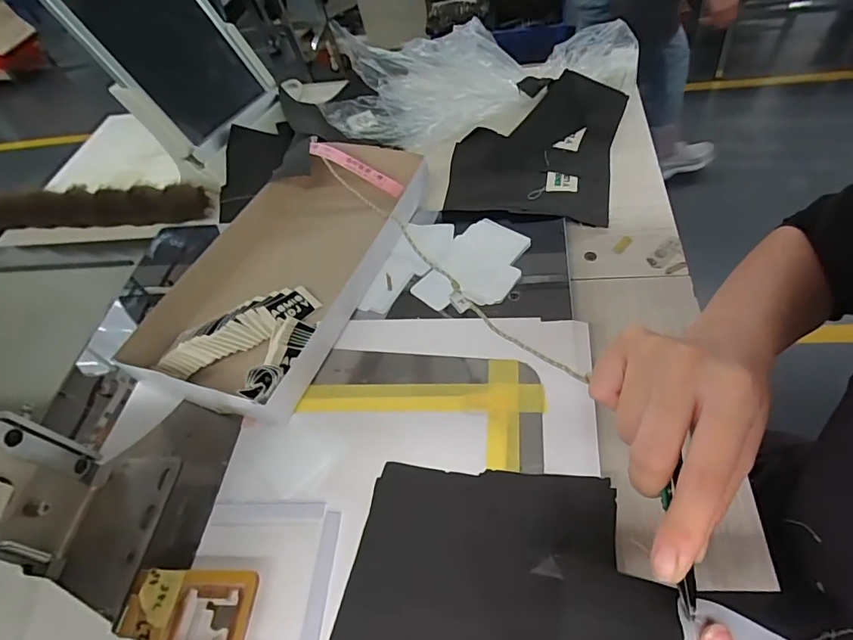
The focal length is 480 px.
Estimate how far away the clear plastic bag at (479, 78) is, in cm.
59.3
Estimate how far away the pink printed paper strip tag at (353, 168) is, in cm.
53.9
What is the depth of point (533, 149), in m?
0.535
